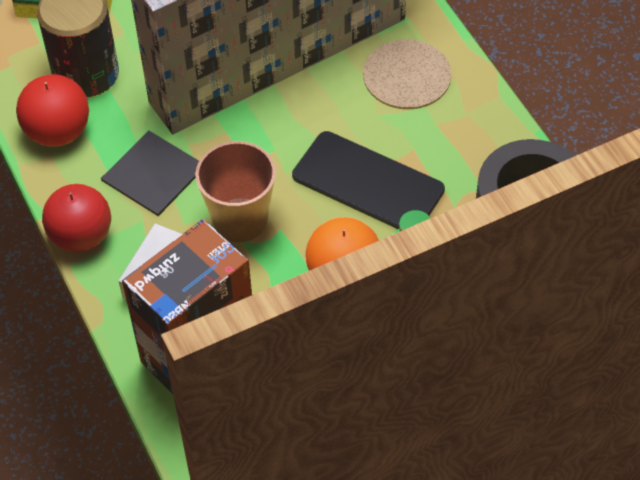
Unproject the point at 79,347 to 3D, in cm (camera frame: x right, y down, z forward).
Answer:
(-39.0, 17.4, 247.2)

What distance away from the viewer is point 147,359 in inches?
57.44

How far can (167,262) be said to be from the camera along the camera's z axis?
1370 mm

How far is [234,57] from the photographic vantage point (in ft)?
5.262

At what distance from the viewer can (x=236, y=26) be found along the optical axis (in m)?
1.568

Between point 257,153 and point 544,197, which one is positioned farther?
point 257,153

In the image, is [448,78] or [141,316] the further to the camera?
[448,78]

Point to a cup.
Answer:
[237, 183]

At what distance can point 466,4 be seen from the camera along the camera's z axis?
287.5 cm

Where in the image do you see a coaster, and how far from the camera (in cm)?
(407, 74), 168.0 cm

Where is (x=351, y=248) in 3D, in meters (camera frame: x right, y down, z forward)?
(0.031, 0.008, 1.475)

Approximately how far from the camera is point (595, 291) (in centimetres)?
111.6

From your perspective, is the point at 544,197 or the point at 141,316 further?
the point at 141,316

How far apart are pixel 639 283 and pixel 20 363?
1.509 m

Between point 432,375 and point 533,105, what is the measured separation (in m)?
1.703

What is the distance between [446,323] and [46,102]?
0.685m

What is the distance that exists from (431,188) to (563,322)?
18.67 inches

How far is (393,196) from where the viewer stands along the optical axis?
1.583 m

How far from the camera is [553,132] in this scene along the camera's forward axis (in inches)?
106.38
